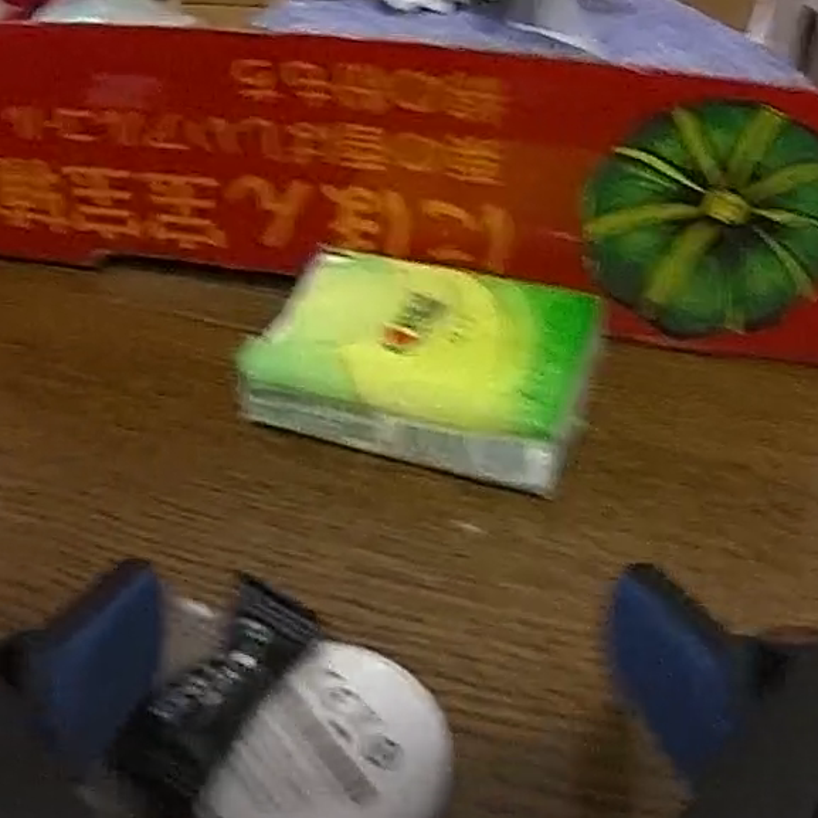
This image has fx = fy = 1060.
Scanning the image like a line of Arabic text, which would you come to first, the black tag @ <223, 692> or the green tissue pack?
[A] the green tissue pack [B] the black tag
A
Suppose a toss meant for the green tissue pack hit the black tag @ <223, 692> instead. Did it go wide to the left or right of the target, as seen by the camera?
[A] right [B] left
B
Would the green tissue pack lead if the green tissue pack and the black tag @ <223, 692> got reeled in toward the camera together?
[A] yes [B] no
B
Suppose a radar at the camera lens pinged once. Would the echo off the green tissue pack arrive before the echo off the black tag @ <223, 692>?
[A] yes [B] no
B
